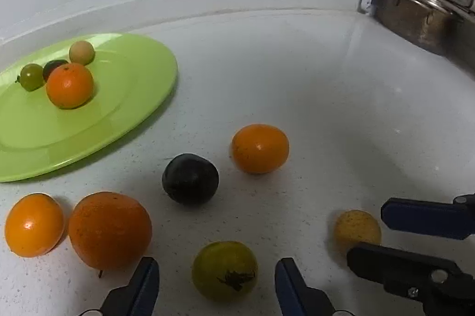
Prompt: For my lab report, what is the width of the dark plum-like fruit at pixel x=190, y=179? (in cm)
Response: 2.9cm

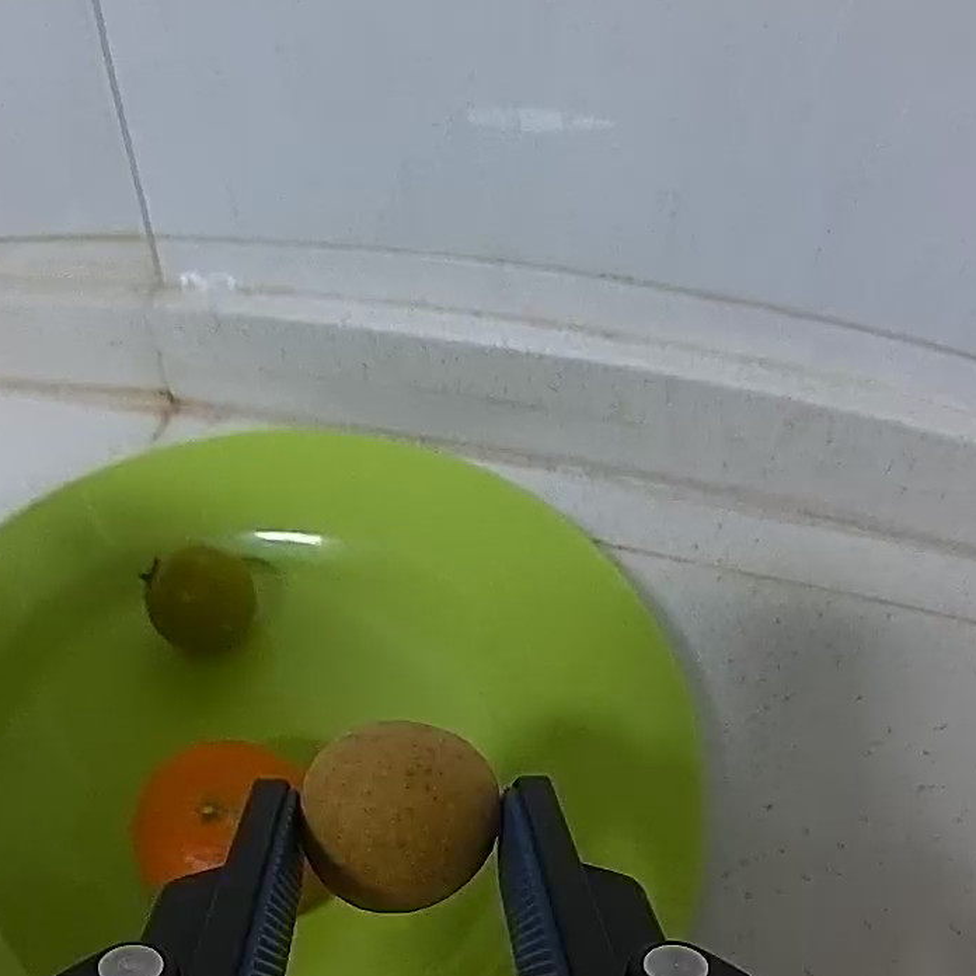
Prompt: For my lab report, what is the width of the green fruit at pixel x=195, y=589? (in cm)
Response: 2.8cm

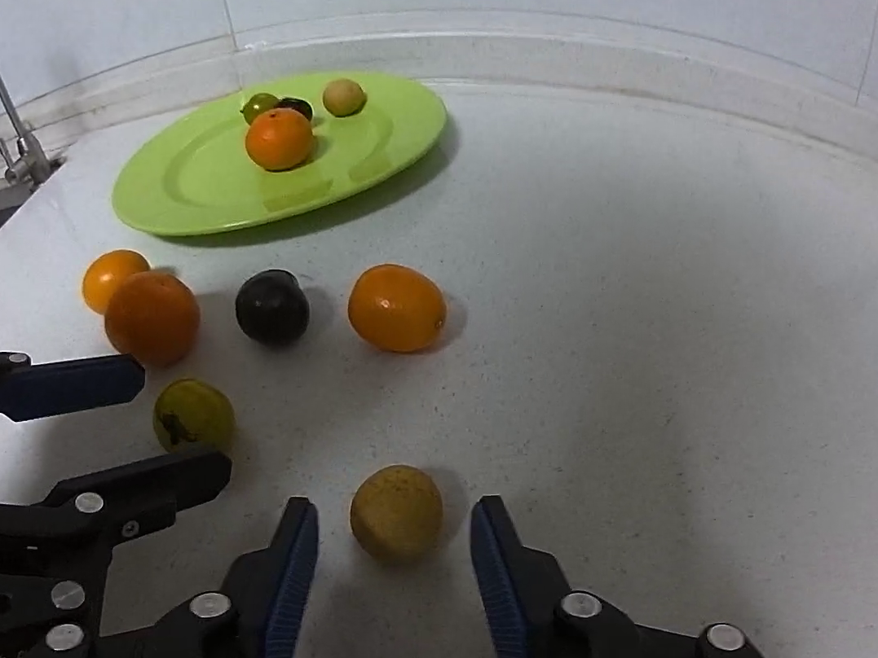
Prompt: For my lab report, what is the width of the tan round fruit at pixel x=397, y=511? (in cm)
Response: 2.5cm

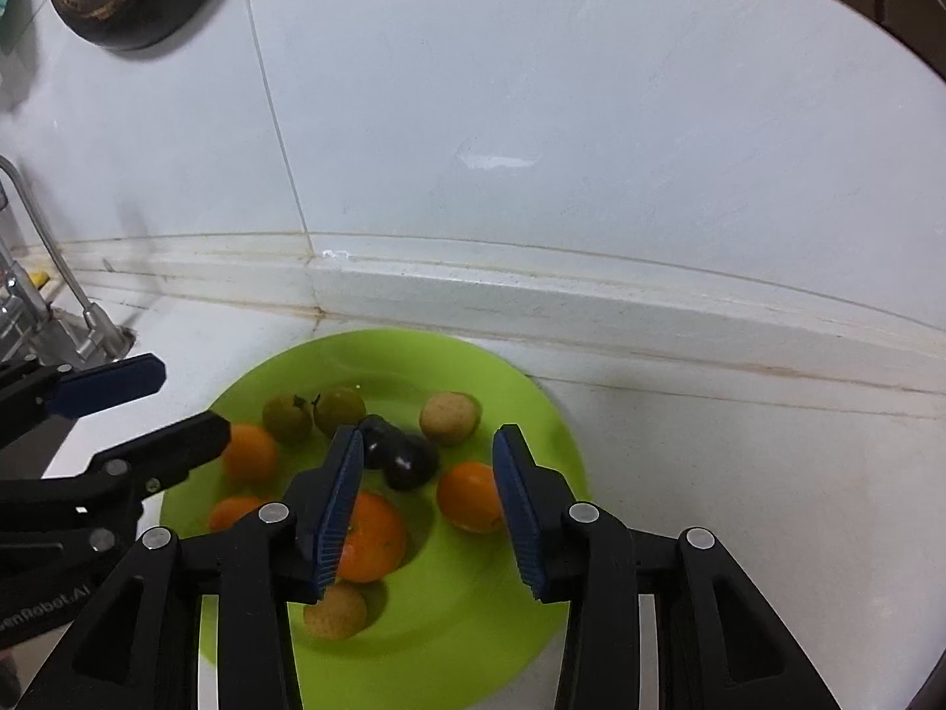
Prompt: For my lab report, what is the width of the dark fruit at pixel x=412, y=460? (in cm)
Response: 2.6cm

